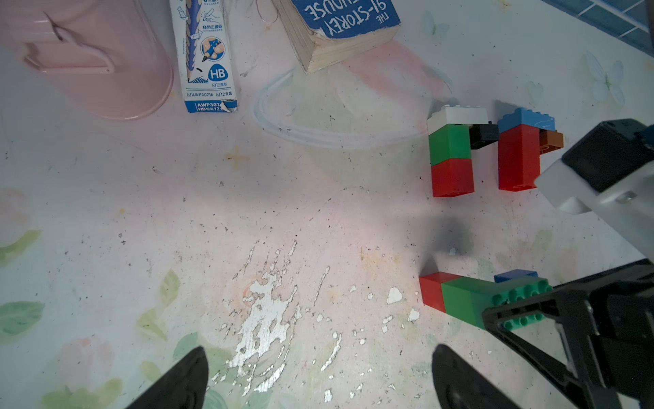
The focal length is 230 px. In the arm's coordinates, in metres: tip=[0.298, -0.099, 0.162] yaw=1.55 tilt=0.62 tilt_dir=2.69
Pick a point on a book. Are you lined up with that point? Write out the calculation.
Book: at (332, 29)
Spot straight below the gripper: (278, 283)
Offset right in the picture ≈ 0.046 m
Offset up in the picture ≈ 0.243 m
Picture right, in the arm's axes = (cos(yaw), sin(yaw)) = (cos(1.55), sin(1.55)) = (0.021, 1.000)
Picture up, in the arm's axes = (-sin(yaw), cos(yaw)) = (-1.000, 0.021)
Move = offset right × picture right + offset up × picture up = 0.046 × (0.021, 1.000) + 0.243 × (-1.000, 0.021) = (-0.242, 0.051) m
Target = tip + move = (0.298, -0.099) + (-0.242, 0.051) = (0.056, -0.048) m
Distance to move = √((-0.242)² + 0.051²) = 0.247 m
Lined up (within 0.02 m)? 0.247 ≥ 0.02, so no
